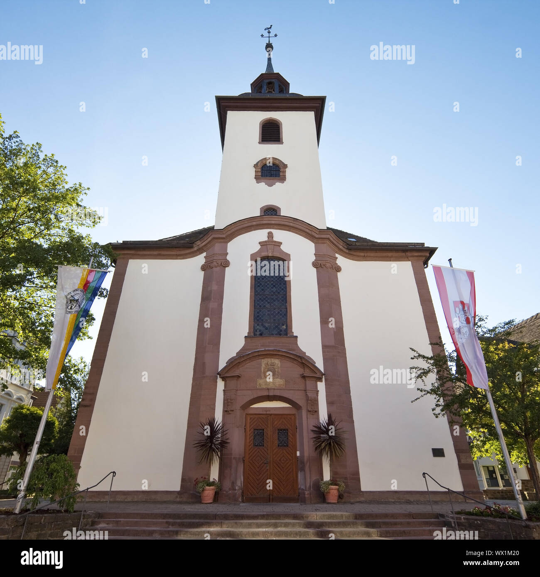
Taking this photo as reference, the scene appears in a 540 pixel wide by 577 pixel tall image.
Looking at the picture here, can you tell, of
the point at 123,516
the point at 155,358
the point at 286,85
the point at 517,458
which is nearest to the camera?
the point at 123,516

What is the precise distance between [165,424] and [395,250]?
1220cm

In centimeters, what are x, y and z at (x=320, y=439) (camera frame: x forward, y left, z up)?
(1301, -165, -490)

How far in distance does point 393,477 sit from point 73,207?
1485cm

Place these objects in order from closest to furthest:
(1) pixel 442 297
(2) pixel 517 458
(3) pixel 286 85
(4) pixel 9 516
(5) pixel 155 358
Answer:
(4) pixel 9 516, (1) pixel 442 297, (5) pixel 155 358, (2) pixel 517 458, (3) pixel 286 85

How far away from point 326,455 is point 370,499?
1.93 meters

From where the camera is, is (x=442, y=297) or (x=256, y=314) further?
(x=256, y=314)

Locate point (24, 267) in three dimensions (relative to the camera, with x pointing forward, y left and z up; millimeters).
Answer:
(12531, 7668, 656)

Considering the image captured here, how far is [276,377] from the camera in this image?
559 inches

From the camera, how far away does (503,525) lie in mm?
8203

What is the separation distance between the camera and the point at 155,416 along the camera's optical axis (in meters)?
14.2

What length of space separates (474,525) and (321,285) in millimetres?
9699

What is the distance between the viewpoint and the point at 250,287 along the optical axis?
16328mm

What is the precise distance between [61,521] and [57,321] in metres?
4.95

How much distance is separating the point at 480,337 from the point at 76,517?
11979mm

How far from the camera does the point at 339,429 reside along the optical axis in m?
13.5

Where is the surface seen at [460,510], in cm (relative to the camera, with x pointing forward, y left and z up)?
(1037, -491, -574)

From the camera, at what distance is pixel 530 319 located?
2831 centimetres

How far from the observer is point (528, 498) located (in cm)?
2423

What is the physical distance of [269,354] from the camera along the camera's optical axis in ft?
47.6

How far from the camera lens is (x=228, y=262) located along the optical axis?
17.0 m

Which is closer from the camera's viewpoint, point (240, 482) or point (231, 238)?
point (240, 482)
